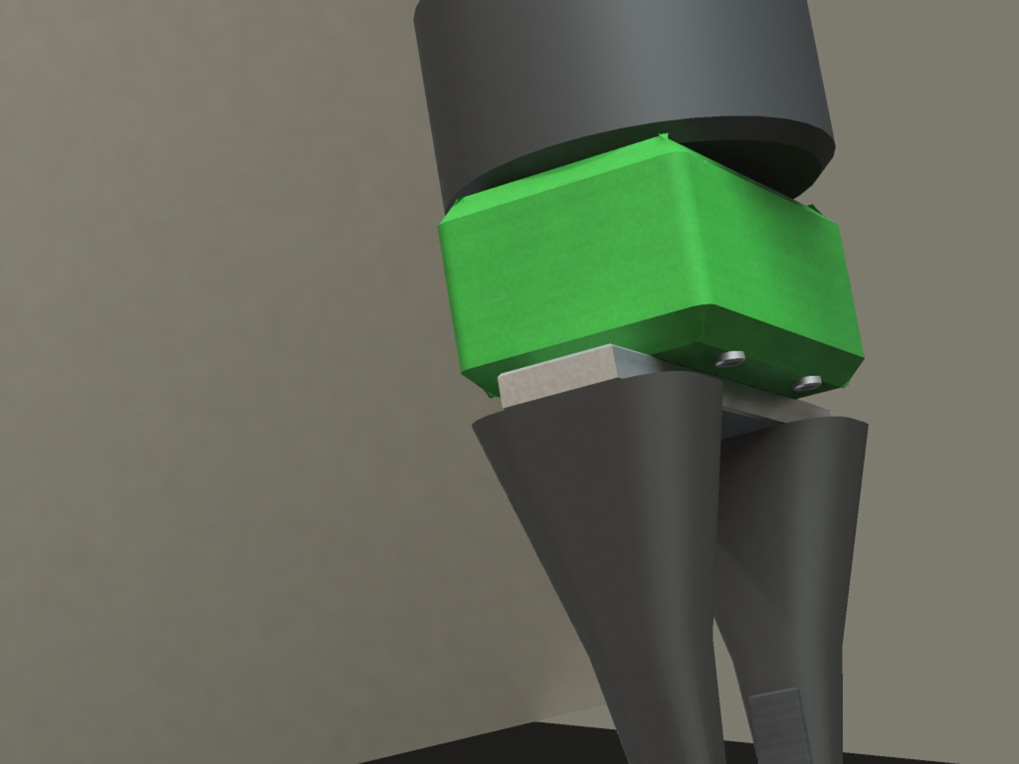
### Please report the distance between the lens and point [381, 631].
(A) 2.4 meters
(B) 5.1 meters
B

### Say whether point [622, 119] is located less than 0.3 meters from the camera that shot this.
(A) Yes
(B) No
B

### Please identify which of point [315, 368] and point [814, 214] is nearest the camera.
(A) point [814, 214]
(B) point [315, 368]
A

### In this picture, how far from the camera is point [226, 401]?
(A) 10.0 meters
(B) 21.4 meters
(C) 4.7 meters
C

### Please tell me the depth of point [19, 33] as seen from the camera.
(A) 4.2 meters
(B) 6.9 meters
(C) 11.2 meters
A

### Can you tell how far point [414, 66] is from the camera?
(A) 5.0 meters
(B) 2.5 meters
A

### Please estimate how far point [19, 33] lies from point [622, 119].
(A) 3.9 meters
(B) 6.9 meters
A

